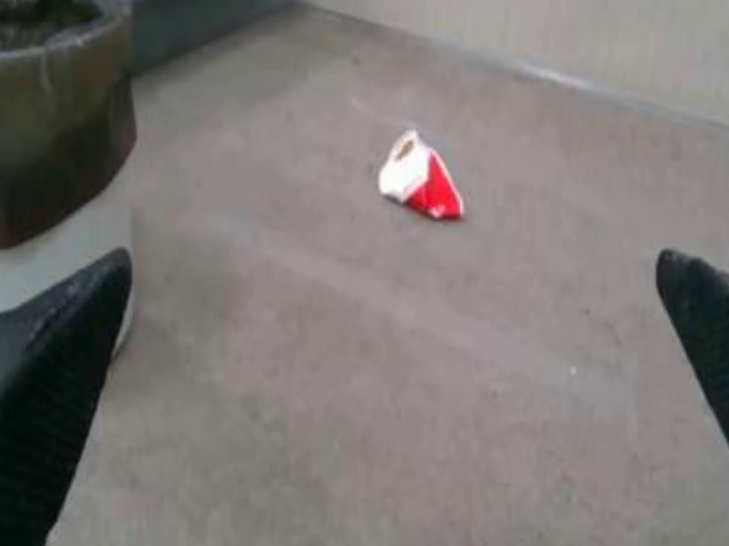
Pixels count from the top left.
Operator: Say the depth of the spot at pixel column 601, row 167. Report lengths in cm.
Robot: 106.9 cm
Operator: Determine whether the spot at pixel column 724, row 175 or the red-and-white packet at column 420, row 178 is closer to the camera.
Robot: The red-and-white packet at column 420, row 178
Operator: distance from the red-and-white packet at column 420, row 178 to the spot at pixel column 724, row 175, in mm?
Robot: 592 mm
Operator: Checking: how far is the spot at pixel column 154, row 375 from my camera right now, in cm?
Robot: 59.0 cm
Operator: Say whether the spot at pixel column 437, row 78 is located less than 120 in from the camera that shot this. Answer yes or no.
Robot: Yes
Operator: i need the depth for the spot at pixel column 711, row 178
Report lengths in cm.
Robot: 108.3 cm
